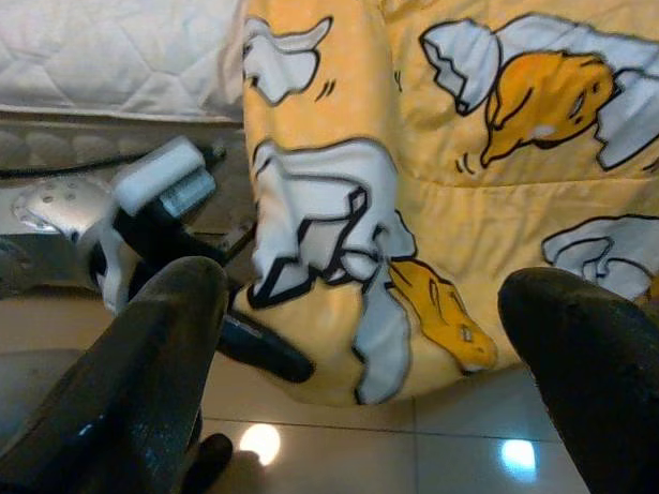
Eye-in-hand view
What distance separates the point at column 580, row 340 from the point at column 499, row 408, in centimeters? 88.8
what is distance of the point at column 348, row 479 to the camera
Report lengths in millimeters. 812
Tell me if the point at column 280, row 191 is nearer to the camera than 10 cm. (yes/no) no
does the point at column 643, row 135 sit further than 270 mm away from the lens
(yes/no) yes
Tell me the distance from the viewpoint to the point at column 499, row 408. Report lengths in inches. 33.6
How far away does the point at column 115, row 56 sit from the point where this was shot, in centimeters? 55.2
